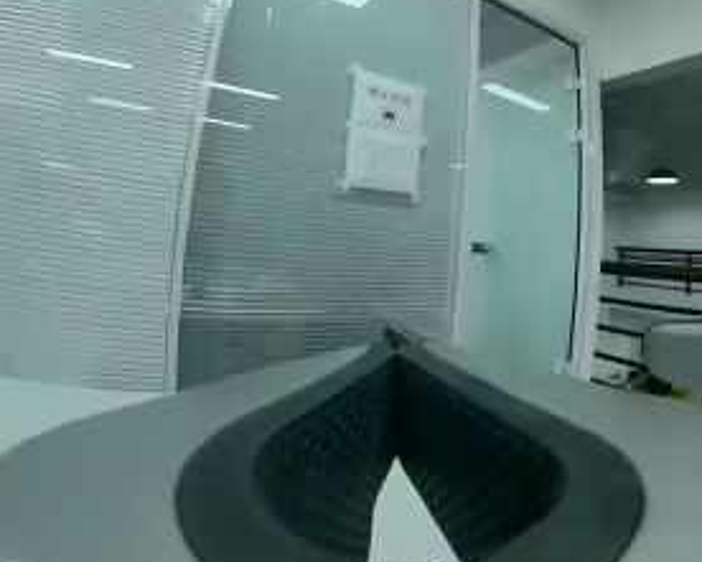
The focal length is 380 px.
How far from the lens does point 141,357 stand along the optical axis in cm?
127.1

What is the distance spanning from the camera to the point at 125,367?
1.26 meters

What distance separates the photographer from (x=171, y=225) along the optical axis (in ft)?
4.04

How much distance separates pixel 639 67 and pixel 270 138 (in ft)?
7.80

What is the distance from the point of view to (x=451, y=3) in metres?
1.50

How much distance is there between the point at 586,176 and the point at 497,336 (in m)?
1.14

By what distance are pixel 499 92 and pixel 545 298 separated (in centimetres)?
128.6

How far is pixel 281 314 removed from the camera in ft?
4.73

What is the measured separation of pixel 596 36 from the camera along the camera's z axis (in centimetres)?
199.4

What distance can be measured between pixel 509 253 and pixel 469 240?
491mm

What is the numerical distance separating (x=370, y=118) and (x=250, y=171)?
529mm

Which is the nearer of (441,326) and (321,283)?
(321,283)

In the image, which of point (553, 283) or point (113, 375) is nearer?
point (113, 375)

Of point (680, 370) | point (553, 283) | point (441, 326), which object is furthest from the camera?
point (553, 283)

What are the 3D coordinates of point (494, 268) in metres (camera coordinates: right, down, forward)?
(0.783, -0.047, 2.043)

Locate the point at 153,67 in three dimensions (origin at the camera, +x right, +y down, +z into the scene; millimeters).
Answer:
(-691, -677, 1095)

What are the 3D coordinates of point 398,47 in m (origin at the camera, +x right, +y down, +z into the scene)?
(0.193, -1.000, 1.432)

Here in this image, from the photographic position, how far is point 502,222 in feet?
6.57

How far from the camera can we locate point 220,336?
136.8cm

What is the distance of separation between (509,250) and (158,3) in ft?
6.75

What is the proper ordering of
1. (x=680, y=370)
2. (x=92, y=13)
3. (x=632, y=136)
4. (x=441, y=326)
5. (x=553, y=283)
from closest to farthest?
(x=680, y=370) → (x=92, y=13) → (x=441, y=326) → (x=553, y=283) → (x=632, y=136)

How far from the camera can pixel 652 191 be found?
5748 mm

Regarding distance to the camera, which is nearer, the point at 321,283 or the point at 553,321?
the point at 321,283
